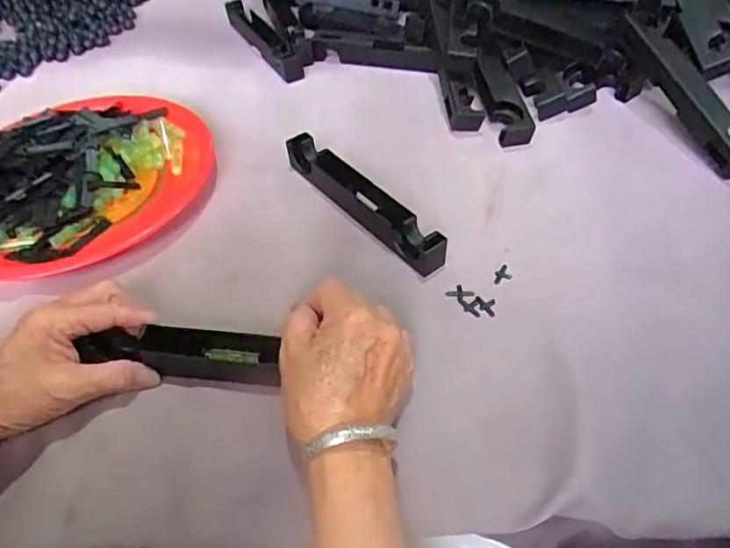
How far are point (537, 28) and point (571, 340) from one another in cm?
35.0

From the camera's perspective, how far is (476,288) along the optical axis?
0.427m

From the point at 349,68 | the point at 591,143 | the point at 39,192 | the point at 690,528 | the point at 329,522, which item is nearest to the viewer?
the point at 329,522

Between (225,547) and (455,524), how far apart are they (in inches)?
5.70

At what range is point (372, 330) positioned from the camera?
327 mm

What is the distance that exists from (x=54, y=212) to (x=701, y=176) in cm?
58.0

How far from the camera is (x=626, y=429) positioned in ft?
1.162

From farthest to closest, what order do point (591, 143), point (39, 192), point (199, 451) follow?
point (591, 143) > point (39, 192) > point (199, 451)

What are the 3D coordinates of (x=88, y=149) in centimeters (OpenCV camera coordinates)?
(-26.4, -11.8, 52.3)

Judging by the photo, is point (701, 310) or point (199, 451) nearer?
point (199, 451)

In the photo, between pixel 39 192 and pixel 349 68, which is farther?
pixel 349 68

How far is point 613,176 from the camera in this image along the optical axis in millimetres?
508

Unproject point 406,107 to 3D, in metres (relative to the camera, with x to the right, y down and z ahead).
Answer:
(0.048, -0.190, 0.628)

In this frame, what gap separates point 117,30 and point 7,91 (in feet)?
0.566

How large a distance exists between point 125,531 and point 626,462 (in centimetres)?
31.6

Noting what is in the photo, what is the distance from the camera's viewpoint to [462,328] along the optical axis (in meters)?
0.413

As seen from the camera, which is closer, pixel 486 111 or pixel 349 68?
pixel 486 111

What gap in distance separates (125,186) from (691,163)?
0.531 metres

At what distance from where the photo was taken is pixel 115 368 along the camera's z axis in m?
0.372

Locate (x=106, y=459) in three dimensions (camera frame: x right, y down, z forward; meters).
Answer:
(-0.169, 0.121, 0.359)

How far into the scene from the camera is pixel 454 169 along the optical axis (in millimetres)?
536

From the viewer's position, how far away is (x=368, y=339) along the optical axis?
0.326m

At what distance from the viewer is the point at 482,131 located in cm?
56.6
